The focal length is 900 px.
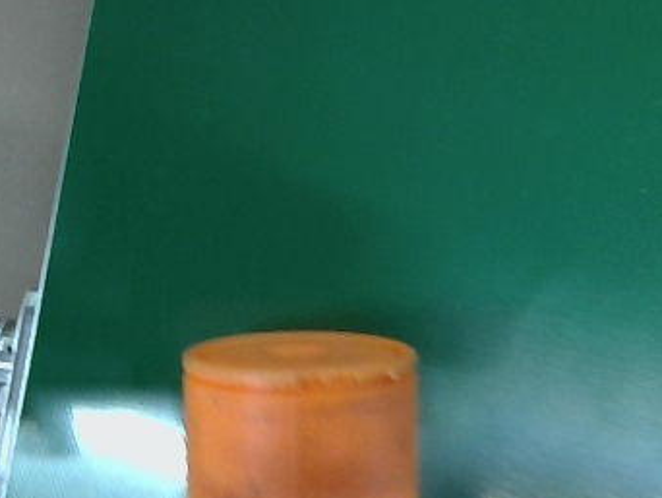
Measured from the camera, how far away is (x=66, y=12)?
10.39 inches

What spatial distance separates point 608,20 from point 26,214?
6.69 inches

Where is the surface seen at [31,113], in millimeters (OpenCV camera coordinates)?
(-90, -41, 265)

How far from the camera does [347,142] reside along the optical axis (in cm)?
20.5

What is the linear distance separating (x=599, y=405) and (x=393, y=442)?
59 mm

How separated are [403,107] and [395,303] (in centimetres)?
4.5

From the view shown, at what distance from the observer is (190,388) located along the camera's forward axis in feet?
0.596

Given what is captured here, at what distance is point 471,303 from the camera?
210mm

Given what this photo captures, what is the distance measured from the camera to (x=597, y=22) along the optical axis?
0.209 m

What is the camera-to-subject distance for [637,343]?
21.3cm

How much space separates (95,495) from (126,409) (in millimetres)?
22

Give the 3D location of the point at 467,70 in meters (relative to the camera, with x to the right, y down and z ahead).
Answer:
(0.030, -0.040, 0.207)

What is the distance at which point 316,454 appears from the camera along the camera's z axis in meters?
0.171

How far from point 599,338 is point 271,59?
9.8 centimetres

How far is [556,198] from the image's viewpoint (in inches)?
8.28

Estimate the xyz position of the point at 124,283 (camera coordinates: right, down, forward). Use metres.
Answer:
(-0.047, 0.008, 0.203)

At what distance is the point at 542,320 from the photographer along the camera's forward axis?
21.1 cm
